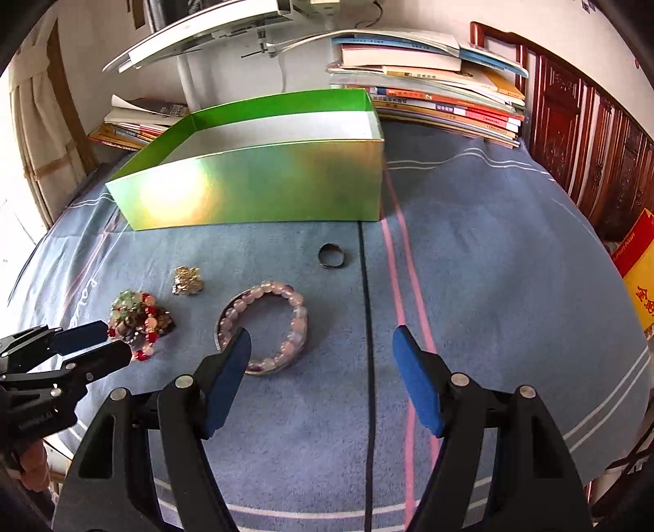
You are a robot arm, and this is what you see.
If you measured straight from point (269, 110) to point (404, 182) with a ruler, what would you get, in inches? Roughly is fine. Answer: 9
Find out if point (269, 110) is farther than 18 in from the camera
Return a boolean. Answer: false
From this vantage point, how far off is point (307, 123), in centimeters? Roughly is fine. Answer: 31
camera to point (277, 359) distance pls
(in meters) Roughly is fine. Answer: 0.13
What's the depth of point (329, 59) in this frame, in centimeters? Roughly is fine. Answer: 42
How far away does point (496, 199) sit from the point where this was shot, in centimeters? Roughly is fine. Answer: 21
